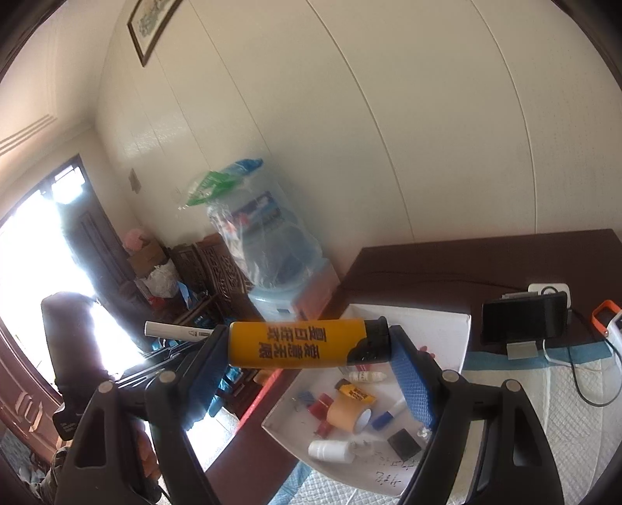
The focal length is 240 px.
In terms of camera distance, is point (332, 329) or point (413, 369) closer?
point (413, 369)

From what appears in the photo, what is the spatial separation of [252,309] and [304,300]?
58.0 centimetres

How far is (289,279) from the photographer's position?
2.534 feet

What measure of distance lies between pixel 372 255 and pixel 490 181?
39.8 cm

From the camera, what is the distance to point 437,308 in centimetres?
41.5

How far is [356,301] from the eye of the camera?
1.796ft

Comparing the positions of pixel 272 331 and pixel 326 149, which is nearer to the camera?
pixel 272 331

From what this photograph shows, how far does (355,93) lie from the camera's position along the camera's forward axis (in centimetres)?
49.8

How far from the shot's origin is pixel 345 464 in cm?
24.6

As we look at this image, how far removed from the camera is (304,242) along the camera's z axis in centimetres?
78.7

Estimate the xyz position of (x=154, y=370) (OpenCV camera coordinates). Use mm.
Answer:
(-140, 98, 168)

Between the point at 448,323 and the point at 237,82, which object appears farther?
the point at 237,82

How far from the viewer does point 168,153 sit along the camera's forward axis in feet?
3.586

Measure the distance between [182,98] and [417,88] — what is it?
3.193ft

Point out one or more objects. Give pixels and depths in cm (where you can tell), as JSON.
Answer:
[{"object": "small black block", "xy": [404, 440], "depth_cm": 22.9}, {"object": "yellow lighter", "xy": [299, 343], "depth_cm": 10.5}, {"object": "tape roll", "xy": [348, 413], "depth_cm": 27.6}, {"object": "white pen-like stick", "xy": [171, 331]}, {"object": "white pill bottle", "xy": [331, 450], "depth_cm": 24.5}]

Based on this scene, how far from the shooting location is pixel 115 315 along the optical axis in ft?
5.858

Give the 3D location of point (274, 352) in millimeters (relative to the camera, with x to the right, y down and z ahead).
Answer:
(-16, 41, 103)

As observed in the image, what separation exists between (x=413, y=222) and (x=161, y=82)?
51.83 inches
